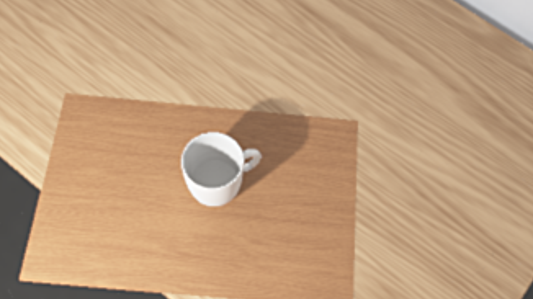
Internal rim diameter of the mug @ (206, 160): 3.1 inches
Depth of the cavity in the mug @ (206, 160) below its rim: 3.0 inches
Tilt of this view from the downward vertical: 25 deg
